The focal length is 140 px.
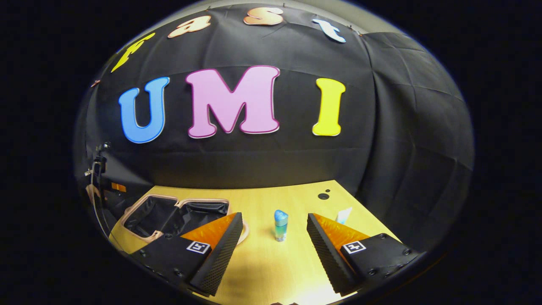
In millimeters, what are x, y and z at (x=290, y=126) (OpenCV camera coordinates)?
(77, -136, 541)

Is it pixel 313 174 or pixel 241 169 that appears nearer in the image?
pixel 241 169

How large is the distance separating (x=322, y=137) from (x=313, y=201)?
13.27 inches

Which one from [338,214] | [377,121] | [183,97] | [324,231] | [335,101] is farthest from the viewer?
[377,121]

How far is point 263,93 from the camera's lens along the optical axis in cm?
45.9

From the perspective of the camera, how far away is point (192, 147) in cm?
49.9

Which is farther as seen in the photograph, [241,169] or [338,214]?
[241,169]

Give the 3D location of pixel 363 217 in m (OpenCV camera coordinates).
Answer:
(0.368, 0.281, 0.400)

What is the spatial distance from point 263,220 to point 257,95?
1.739 ft

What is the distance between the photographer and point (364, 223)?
1.211 ft

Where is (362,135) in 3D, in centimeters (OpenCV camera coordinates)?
(51.1, -13.0, 63.5)

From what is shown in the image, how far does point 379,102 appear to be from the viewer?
566 millimetres

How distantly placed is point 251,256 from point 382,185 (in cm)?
78.6

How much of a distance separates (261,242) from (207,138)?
0.473m

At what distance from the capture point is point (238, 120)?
48.8cm

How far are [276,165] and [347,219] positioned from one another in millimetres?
409

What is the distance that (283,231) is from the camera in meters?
0.332

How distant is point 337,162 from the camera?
0.675 metres

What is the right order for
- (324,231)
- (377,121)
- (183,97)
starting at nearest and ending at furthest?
(324,231)
(183,97)
(377,121)

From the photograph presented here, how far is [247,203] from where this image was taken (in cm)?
55.8

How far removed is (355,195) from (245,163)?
0.784m

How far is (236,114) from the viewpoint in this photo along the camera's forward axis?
1.554 feet

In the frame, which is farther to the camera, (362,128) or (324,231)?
(362,128)
